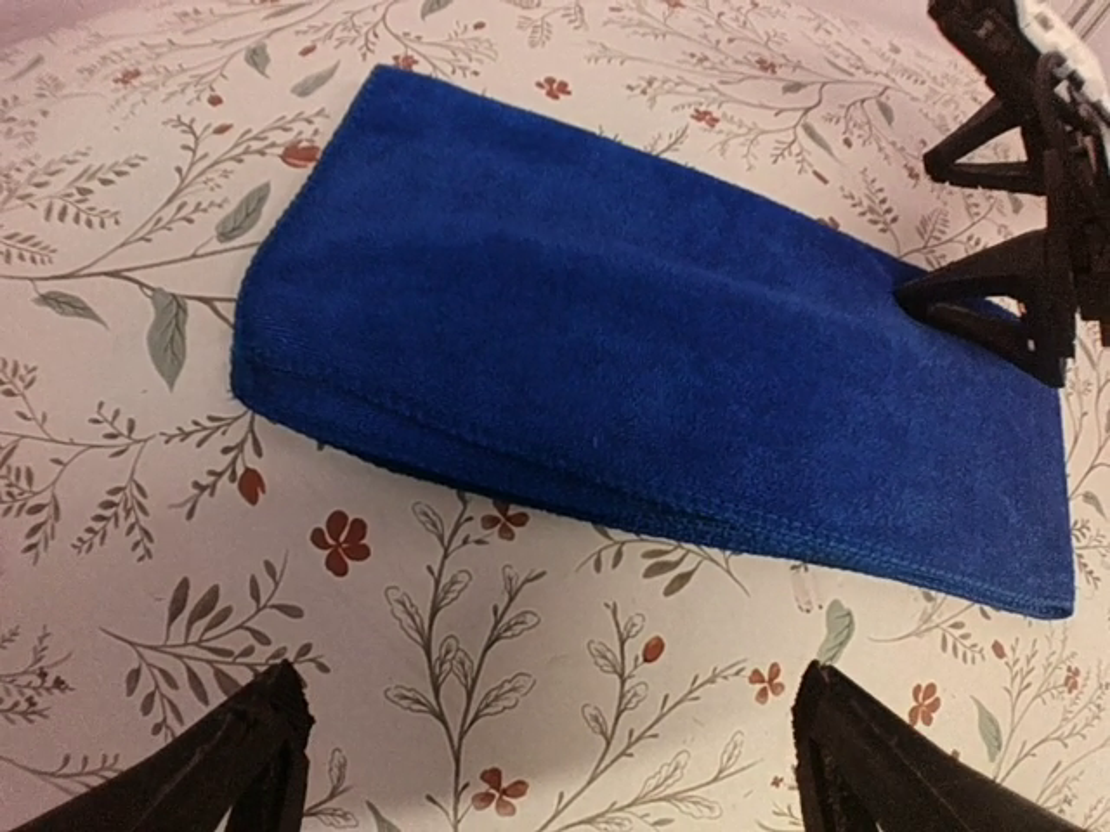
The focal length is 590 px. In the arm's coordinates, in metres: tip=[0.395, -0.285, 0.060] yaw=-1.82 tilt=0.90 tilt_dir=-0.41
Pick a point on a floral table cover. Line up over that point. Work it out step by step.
Floral table cover: at (517, 668)
Spot straight below the gripper: (511, 692)
Error right in the picture ≈ 0.002 m
Error up in the picture ≈ 0.008 m
Picture right, in the arm's axes = (cos(yaw), sin(yaw)) = (cos(-1.82), sin(-1.82)) = (-0.247, -0.969)
Picture up, in the arm's axes = (-sin(yaw), cos(yaw)) = (0.969, -0.247)
Move = error right · picture right + error up · picture up = 0.002 · (-0.247, -0.969) + 0.008 · (0.969, -0.247) = (0.007, -0.004) m
Goal = tip + move = (0.395, -0.285) + (0.007, -0.004) = (0.402, -0.289) m
Distance to move = √(0.007² + (-0.004)²) = 0.008 m
Lined up already (within 0.02 m)? 0.008 < 0.02, so yes
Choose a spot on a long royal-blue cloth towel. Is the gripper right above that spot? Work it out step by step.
Long royal-blue cloth towel: at (507, 304)
Spot straight below the gripper: (511, 692)
Error right in the picture ≈ -0.005 m
Error up in the picture ≈ 0.111 m
Picture right, in the arm's axes = (cos(yaw), sin(yaw)) = (cos(-1.82), sin(-1.82)) = (-0.247, -0.969)
Picture up, in the arm's axes = (-sin(yaw), cos(yaw)) = (0.969, -0.247)
Move = error right · picture right + error up · picture up = -0.005 · (-0.247, -0.969) + 0.111 · (0.969, -0.247) = (0.109, -0.023) m
Goal = tip + move = (0.395, -0.285) + (0.109, -0.023) = (0.504, -0.308) m
Distance to move = √(0.109² + (-0.023)²) = 0.111 m
Lined up (within 0.02 m)? 0.111 ≥ 0.02, so no
